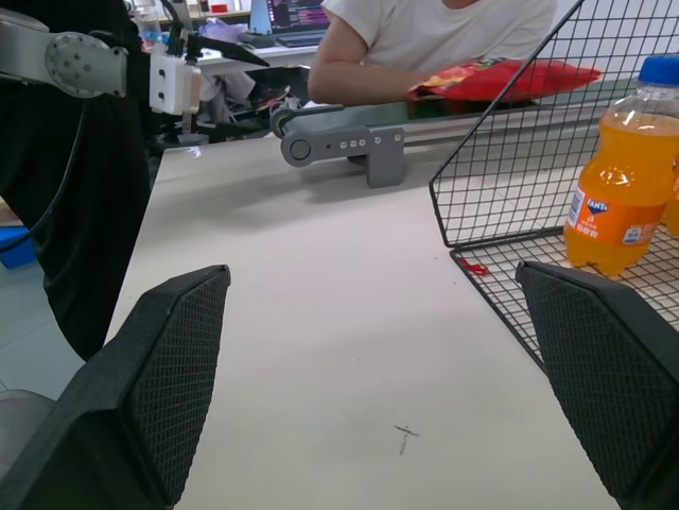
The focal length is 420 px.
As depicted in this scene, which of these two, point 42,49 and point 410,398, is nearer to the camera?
point 410,398

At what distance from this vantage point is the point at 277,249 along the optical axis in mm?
394

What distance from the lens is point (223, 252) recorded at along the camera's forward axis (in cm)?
39.2

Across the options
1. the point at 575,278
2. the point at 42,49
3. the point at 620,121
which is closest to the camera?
the point at 575,278

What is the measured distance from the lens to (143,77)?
15.61 inches

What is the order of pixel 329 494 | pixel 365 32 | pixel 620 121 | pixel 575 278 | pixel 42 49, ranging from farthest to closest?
pixel 365 32 → pixel 42 49 → pixel 620 121 → pixel 329 494 → pixel 575 278

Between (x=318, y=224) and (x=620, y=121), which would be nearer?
(x=620, y=121)

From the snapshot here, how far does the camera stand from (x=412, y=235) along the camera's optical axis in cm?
40.6

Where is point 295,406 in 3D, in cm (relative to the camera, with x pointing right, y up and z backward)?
(-2.3, -9.0, -24.6)

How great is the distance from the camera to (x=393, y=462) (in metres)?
0.216

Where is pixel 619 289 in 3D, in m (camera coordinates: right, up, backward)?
(0.052, -0.007, -0.075)

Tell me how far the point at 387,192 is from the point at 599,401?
427 millimetres

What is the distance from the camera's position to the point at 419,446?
0.223m

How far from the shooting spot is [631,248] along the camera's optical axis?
0.330 meters

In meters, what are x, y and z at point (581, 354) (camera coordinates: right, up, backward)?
(0.046, -0.019, -0.077)

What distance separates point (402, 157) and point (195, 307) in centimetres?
44.1

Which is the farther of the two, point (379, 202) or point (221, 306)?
point (379, 202)

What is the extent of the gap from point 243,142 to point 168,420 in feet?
2.145

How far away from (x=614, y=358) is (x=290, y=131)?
16.70 inches

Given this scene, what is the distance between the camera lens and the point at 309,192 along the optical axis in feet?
1.622

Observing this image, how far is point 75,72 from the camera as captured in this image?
38.3 cm

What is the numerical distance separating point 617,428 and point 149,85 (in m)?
0.438
